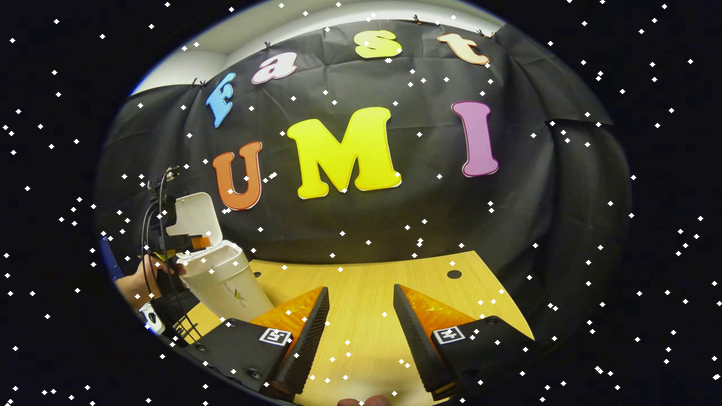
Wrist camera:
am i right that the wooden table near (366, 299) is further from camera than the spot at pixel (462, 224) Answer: No
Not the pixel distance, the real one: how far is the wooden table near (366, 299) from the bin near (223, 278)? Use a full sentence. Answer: The vector from the wooden table near (366, 299) to the bin near (223, 278) has a length of 0.436 meters.
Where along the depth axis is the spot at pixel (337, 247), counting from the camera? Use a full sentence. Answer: The distance between the lens and the spot at pixel (337, 247) is 0.692 meters.
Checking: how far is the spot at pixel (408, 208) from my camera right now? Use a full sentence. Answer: The spot at pixel (408, 208) is at a depth of 0.601 meters.
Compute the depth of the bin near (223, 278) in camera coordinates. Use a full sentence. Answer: In this image, the depth of the bin near (223, 278) is roughly 0.310 meters.
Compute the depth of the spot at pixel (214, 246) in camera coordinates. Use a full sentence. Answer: The camera sees the spot at pixel (214, 246) at a depth of 0.446 meters.
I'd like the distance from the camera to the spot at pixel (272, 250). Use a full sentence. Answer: The spot at pixel (272, 250) is at a depth of 0.727 meters.
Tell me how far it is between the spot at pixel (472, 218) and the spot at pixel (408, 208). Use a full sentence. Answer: The direct distance between the spot at pixel (472, 218) and the spot at pixel (408, 208) works out to 0.266 meters.
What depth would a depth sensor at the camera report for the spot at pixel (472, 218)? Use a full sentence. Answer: Relative to the camera, the spot at pixel (472, 218) sits at a depth of 0.593 meters.
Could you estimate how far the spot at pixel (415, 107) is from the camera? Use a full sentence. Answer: From the lens, the spot at pixel (415, 107) is about 0.490 meters away.
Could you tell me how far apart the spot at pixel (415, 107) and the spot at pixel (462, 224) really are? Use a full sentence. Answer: Taking depth into account, the spot at pixel (415, 107) and the spot at pixel (462, 224) are 0.505 meters apart.
